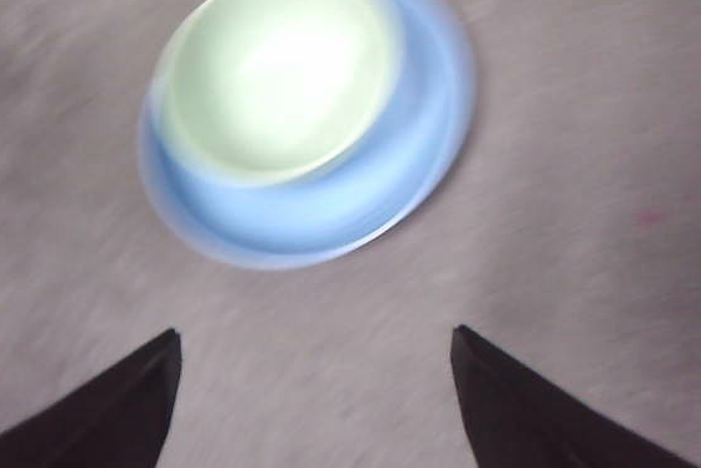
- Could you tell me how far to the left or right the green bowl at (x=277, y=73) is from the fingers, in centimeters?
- 2.6 centimeters to the left.
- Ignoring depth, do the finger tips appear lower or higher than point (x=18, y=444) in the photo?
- Higher.
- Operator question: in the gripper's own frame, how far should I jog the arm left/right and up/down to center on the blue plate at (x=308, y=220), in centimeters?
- 0.4 centimeters to the left, 5.7 centimeters down.
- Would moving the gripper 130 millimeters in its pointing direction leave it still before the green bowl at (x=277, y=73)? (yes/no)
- Yes.
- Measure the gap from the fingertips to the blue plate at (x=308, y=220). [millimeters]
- 222 millimeters.
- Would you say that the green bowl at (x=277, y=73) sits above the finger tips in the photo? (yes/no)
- Yes.
